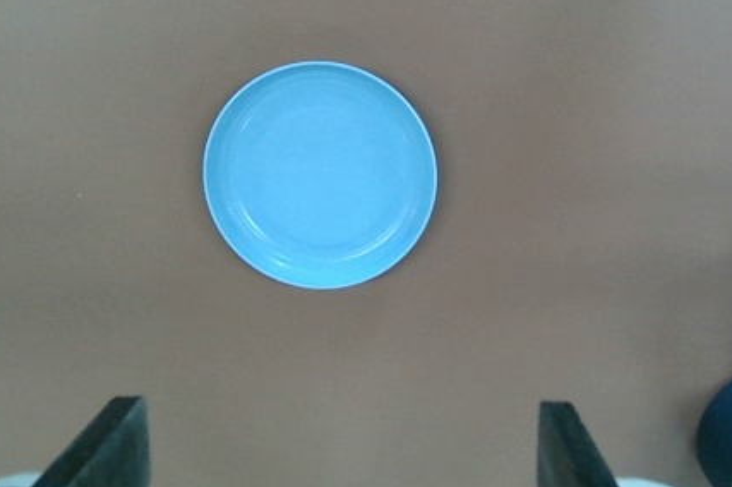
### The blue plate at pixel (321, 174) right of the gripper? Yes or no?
no

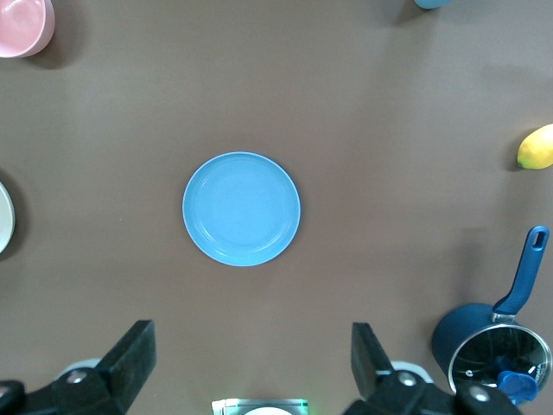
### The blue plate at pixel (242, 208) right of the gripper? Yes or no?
no

